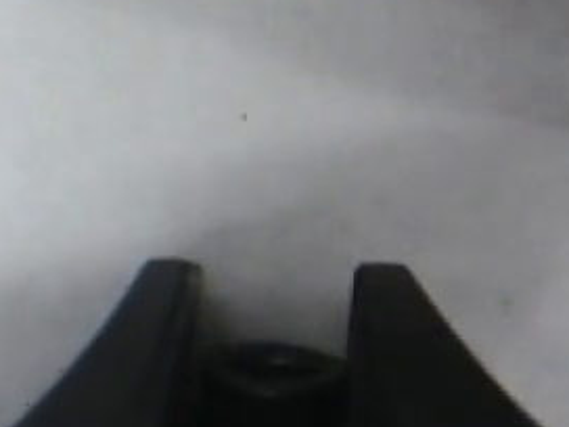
farther from camera (point (122, 222) vs point (137, 421)): point (122, 222)
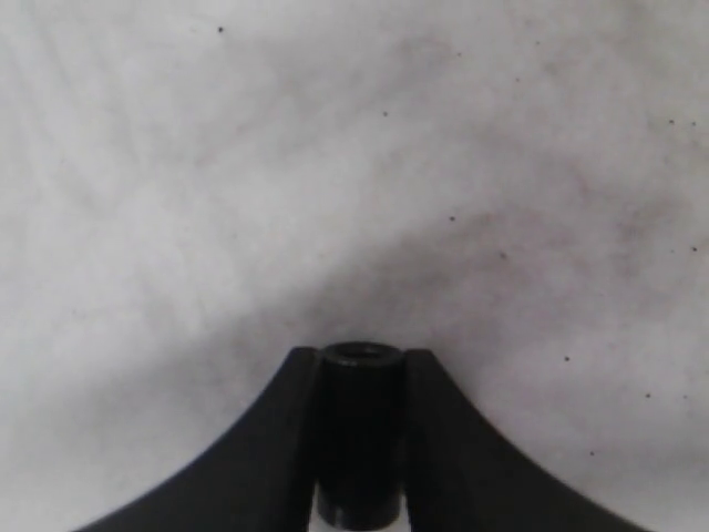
farther from camera (the sleeve at (361, 431) vs point (541, 487)): sleeve at (361, 431)
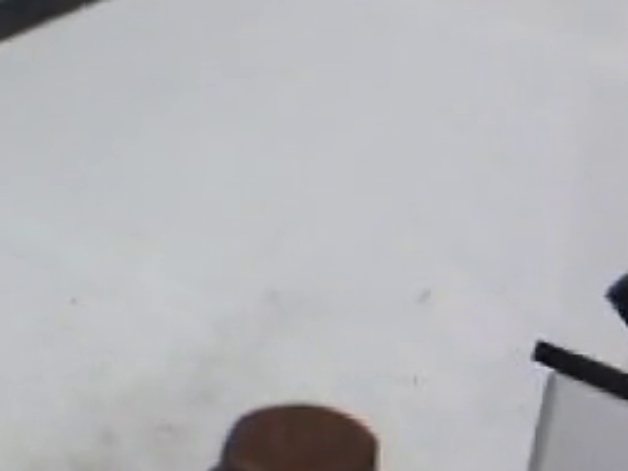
farther from camera (point (331, 462) vs point (132, 431)): point (132, 431)
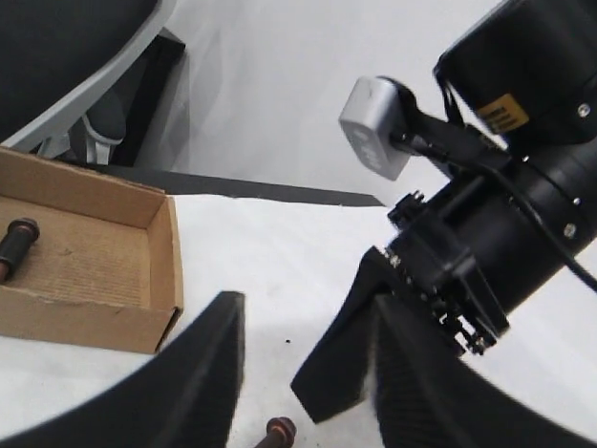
farther from camera (the box at (170, 261) vs point (237, 331)): box at (170, 261)
